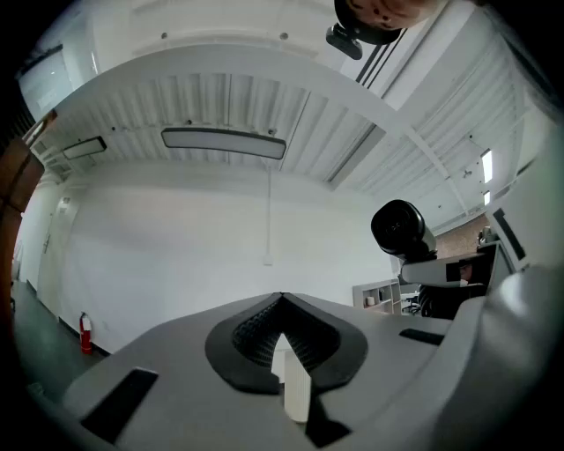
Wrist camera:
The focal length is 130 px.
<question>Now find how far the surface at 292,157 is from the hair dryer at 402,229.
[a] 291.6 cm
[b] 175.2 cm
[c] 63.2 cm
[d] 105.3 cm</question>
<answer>b</answer>
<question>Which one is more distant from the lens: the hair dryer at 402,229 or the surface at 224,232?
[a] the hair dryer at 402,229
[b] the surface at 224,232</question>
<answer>b</answer>
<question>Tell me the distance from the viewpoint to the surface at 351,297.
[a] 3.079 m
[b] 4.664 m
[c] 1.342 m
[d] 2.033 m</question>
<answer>c</answer>
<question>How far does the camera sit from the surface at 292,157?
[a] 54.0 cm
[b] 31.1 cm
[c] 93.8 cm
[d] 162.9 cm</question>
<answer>d</answer>
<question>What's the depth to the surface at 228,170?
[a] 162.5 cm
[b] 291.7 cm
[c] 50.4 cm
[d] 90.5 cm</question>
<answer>a</answer>
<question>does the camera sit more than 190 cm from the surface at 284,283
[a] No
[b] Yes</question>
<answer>a</answer>
